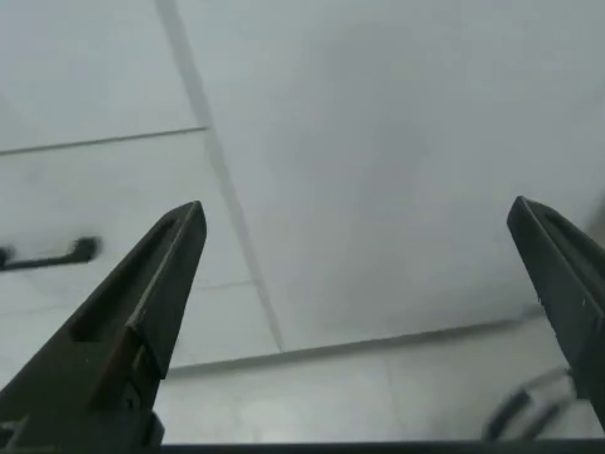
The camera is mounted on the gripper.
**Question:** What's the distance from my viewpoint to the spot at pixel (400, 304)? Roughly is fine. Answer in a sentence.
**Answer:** In camera coordinates, the spot at pixel (400, 304) has a depth of 57 cm.

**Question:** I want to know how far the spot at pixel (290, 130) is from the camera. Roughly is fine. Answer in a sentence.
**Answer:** From where the picture was taken, the spot at pixel (290, 130) is about 31 cm away.

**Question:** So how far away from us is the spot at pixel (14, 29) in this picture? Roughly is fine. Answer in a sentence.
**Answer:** From where the picture was taken, the spot at pixel (14, 29) is about 24 cm away.

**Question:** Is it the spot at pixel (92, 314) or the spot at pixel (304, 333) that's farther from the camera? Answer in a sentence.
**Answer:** Between the spot at pixel (92, 314) and the spot at pixel (304, 333), the one lying at greater depth is the spot at pixel (304, 333).

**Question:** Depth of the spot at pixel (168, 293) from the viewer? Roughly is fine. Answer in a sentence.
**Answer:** Measured from the camera, the spot at pixel (168, 293) is 10 cm away.

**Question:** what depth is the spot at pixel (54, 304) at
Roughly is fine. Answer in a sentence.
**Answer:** The estimated depth of the spot at pixel (54, 304) from the camera is 48 cm.

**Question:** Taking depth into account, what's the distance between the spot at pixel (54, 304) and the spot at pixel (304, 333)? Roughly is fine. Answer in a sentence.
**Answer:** The spot at pixel (54, 304) and the spot at pixel (304, 333) sit about 32 cm from each other.

